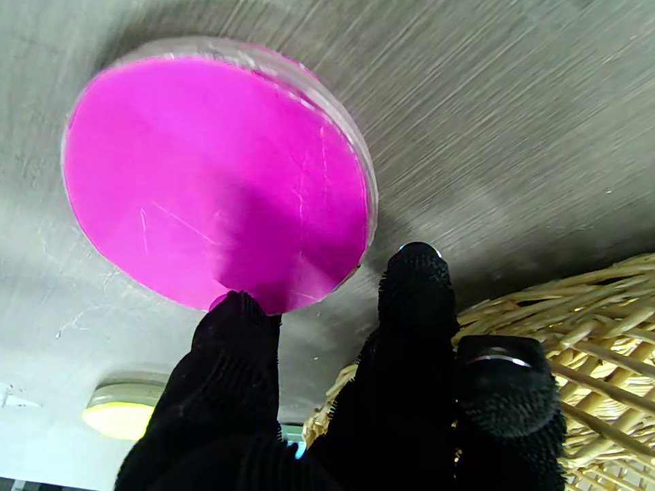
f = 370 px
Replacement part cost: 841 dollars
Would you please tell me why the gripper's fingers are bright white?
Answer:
The gripper's fingers are actually black, not white.
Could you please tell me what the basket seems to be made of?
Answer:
It seems to be made of woven wicker or a similar natural material.
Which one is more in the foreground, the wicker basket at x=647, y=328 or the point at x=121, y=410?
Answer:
the wicker basket
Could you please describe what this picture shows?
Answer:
Black gripper fingers reach towards a round, bright pink object on a grey, streaked surface, with a woven basket at the right and a small yellow round object at the lower left.
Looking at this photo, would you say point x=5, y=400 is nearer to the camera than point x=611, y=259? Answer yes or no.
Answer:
no
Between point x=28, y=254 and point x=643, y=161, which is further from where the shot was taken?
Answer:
point x=28, y=254
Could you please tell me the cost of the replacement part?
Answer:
841 dollars
